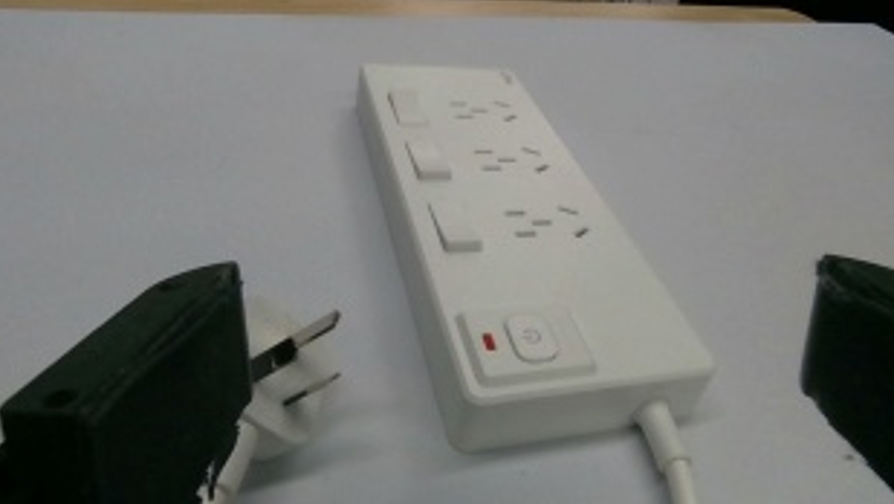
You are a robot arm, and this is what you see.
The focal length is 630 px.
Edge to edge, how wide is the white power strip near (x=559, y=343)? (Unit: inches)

approximately 3.5 in

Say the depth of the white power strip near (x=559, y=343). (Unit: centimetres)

approximately 19.5 cm

